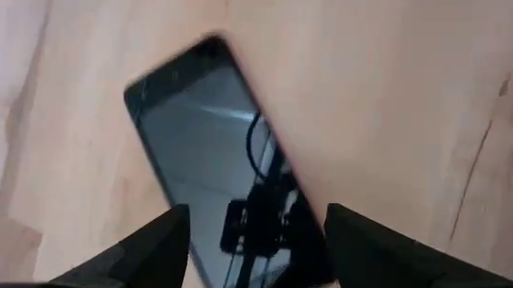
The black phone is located 7.7 centimetres from the end effector's fingertips.
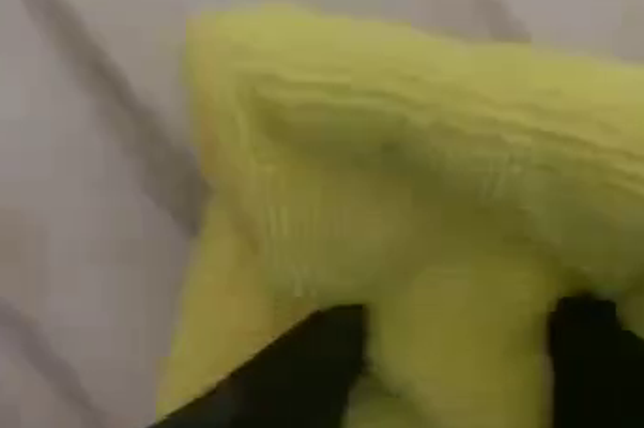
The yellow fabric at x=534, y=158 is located 3.7 centimetres from the end effector's fingertips.
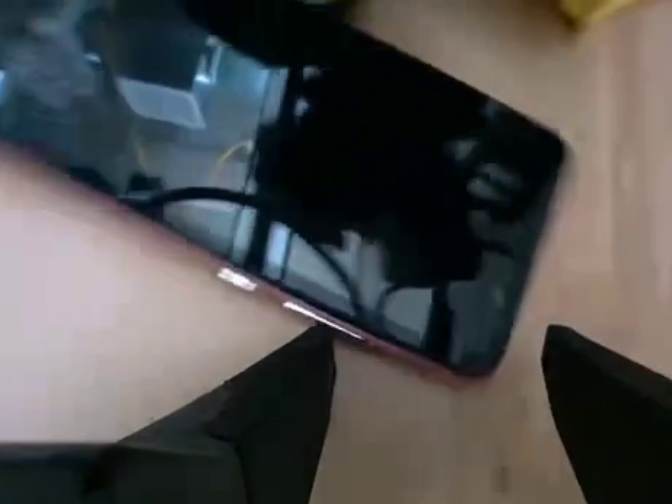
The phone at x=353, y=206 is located 3.9 centimetres from the end effector's fingertips.
